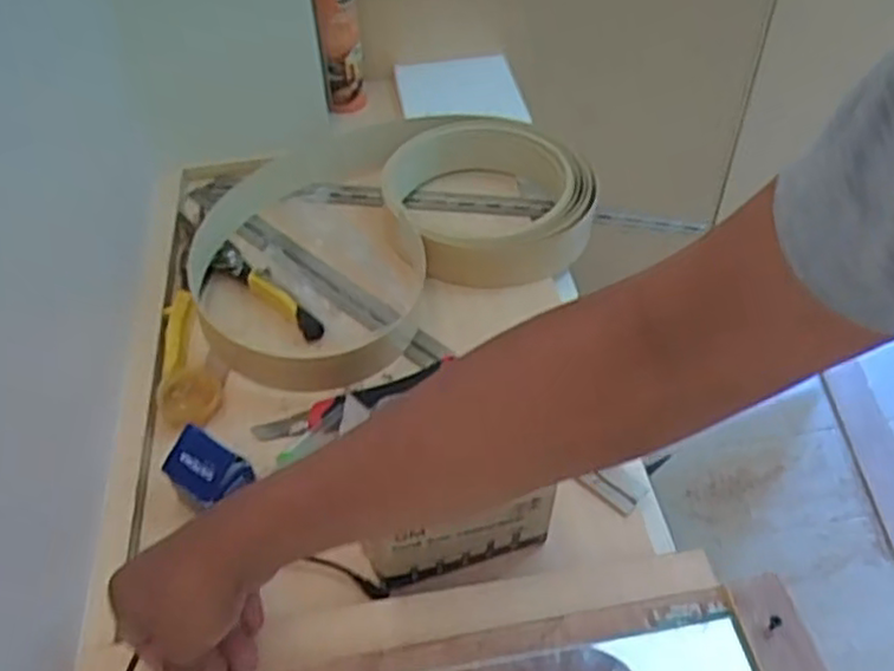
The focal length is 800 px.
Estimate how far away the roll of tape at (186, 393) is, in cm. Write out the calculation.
Opposite edges: (158, 398), (222, 398)
True span ≈ 5.5 cm
Span in pixels = 222 − 158 = 64 px
Distance = focal length × true span / span in pixels = 800 × 5.5 / 64 = 68.8 cm
